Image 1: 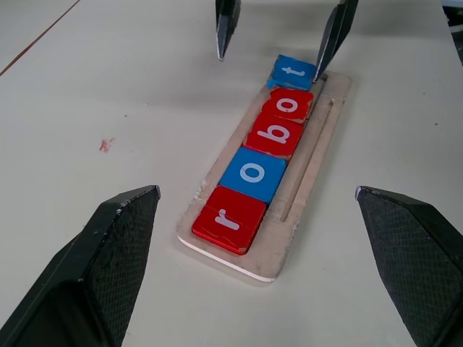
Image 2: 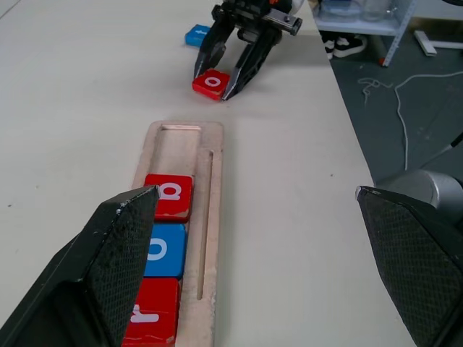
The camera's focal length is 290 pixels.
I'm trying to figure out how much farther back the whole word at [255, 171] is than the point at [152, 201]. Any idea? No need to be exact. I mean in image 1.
7 cm
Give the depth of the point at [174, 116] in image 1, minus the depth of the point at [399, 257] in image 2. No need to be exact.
13 cm
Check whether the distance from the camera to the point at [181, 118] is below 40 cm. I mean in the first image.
Yes
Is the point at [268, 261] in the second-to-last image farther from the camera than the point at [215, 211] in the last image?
No
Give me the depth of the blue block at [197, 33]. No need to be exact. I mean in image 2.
31 cm
